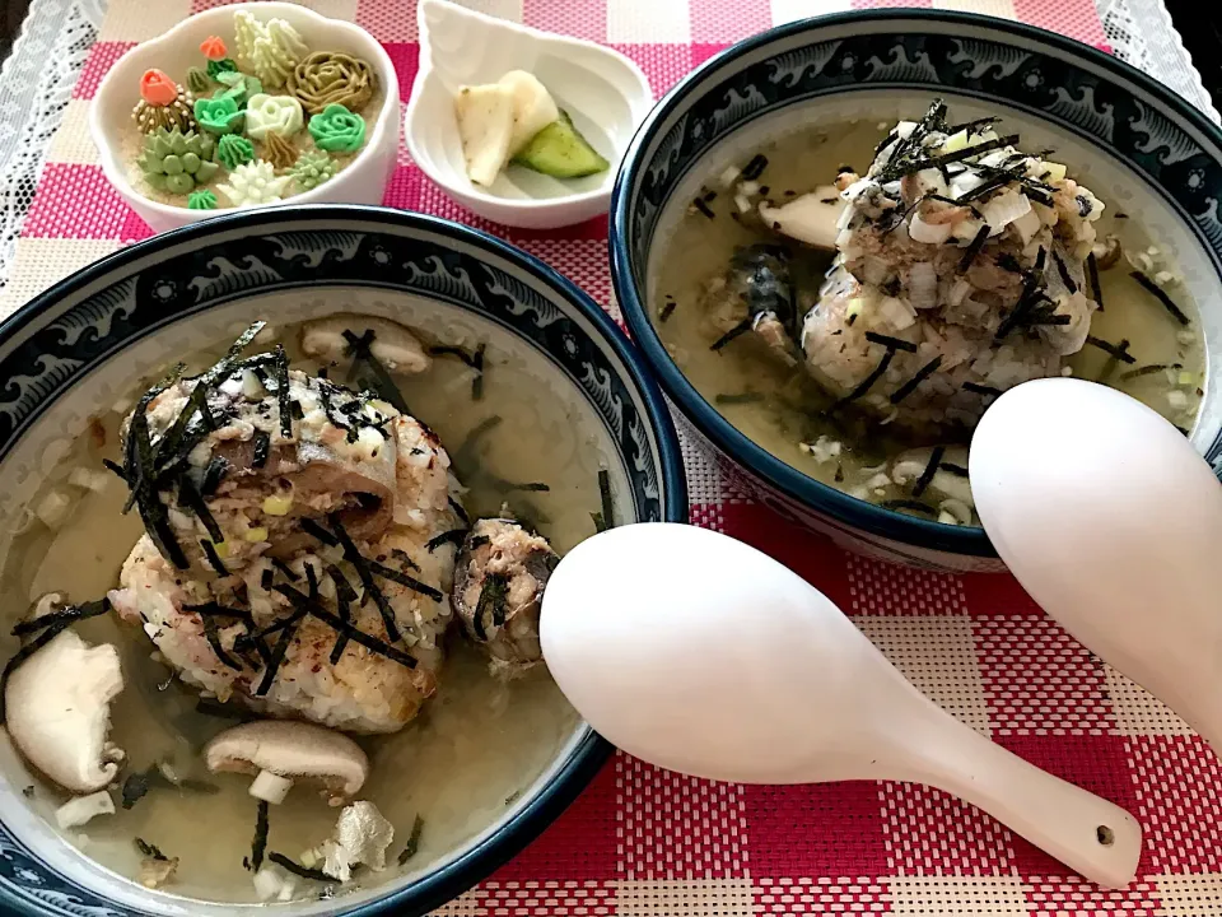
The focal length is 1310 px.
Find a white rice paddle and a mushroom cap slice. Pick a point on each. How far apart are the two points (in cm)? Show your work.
White rice paddle: pixel (779, 687), depth ≈ 30.5 cm
Mushroom cap slice: pixel (290, 754), depth ≈ 34.9 cm
Offset across the image ≈ 12.7 cm
Depth offset = 34.9 - 30.5 = 4.4 cm
Distance = √(offset across the image² + depth offset²) = √(12.7² + 4.4²) = 13.4 cm
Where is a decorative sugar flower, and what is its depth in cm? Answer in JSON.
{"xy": [332, 82], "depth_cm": 51.7}
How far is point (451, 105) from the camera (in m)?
0.50
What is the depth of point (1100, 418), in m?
0.33
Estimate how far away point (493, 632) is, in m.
0.36
